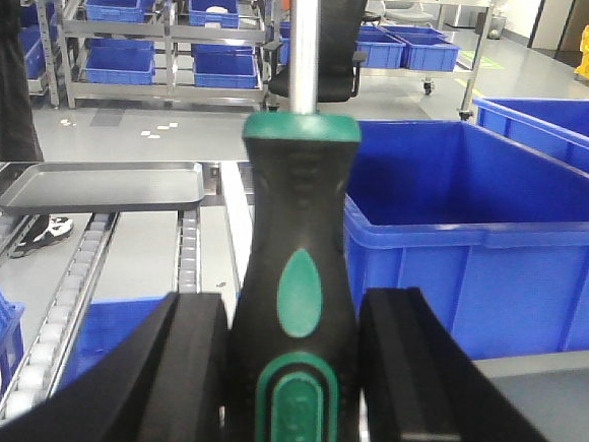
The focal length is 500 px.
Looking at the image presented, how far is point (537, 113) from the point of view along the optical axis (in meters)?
1.178

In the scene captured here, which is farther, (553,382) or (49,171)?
(49,171)

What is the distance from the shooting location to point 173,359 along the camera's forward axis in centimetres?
9.2

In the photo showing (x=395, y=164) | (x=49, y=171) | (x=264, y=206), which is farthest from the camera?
(x=49, y=171)

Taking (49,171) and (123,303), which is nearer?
(49,171)

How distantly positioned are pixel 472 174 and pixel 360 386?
0.816 meters

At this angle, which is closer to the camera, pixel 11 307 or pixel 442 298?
pixel 442 298

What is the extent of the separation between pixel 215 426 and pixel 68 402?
27 millimetres

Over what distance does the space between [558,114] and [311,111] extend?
125.9cm

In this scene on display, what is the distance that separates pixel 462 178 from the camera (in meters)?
0.896

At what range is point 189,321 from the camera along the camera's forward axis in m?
0.102

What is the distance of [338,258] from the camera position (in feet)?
0.365

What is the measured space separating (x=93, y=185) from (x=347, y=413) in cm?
94.2

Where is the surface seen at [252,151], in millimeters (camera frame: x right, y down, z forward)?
(-9, -15, 108)

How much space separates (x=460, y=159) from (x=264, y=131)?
85.3 cm

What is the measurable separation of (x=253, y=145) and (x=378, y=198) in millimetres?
837

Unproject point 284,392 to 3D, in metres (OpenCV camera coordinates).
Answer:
(-0.002, 0.034, 0.101)

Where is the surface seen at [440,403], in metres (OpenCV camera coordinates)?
(0.022, 0.028, 0.079)

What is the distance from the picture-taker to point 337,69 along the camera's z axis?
3.005 meters

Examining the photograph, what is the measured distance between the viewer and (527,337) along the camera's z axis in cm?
53.7

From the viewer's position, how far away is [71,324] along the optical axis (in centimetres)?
60.1

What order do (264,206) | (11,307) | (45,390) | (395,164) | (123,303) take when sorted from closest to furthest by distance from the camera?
(264,206)
(45,390)
(395,164)
(11,307)
(123,303)

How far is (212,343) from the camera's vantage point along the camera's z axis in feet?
0.318
